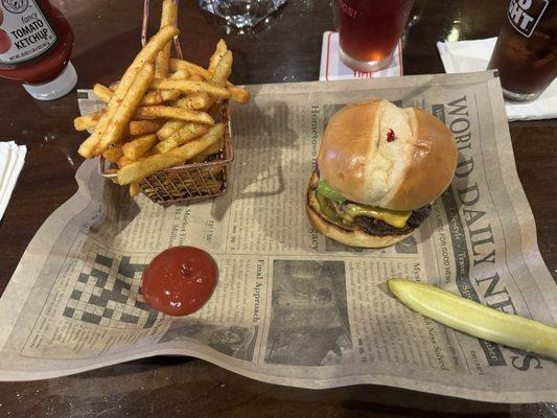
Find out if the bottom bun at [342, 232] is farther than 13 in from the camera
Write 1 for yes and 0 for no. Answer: 1
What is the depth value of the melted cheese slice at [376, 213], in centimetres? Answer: 44.9
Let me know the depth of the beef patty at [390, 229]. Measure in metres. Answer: 0.452
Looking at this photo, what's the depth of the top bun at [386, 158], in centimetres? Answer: 42.1
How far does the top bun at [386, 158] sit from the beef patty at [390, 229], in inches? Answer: 2.6
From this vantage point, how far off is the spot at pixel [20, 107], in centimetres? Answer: 56.4
